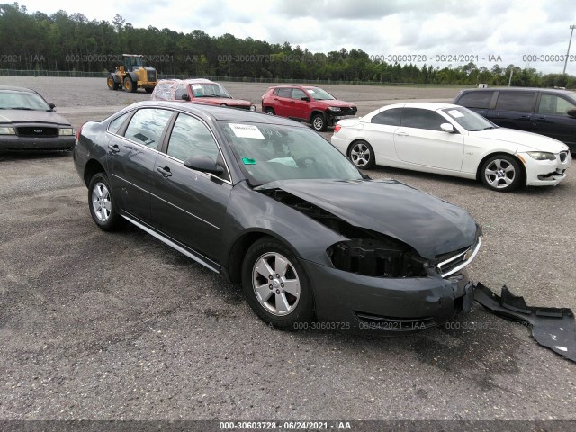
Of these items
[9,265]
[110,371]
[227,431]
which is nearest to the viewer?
[227,431]

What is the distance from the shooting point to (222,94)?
54.7 feet

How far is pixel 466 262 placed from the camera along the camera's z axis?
3254 millimetres

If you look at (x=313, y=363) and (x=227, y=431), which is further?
(x=313, y=363)

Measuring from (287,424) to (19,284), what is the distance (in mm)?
2797

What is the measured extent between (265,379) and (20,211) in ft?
16.1

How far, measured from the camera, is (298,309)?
120 inches

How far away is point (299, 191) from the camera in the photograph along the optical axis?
333 centimetres

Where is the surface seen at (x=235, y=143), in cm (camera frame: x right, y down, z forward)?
(-46, -63, 379)

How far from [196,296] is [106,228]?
77.8 inches

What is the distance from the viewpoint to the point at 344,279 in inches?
111

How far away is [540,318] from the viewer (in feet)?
11.4

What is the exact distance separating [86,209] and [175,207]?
2.83 m

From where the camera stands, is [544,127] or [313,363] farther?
[544,127]

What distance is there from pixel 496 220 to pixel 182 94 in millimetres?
12409

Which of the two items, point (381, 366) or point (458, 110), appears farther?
point (458, 110)

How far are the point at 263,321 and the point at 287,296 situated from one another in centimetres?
34

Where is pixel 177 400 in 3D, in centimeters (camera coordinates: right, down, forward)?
(-63, 106, 249)

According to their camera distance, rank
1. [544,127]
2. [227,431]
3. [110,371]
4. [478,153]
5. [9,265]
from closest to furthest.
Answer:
[227,431], [110,371], [9,265], [478,153], [544,127]

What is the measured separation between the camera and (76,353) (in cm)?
288

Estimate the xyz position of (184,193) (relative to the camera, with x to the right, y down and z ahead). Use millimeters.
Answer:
(-909, -193, 3791)

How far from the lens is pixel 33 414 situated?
2.34 meters

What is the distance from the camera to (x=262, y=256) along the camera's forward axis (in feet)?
10.5
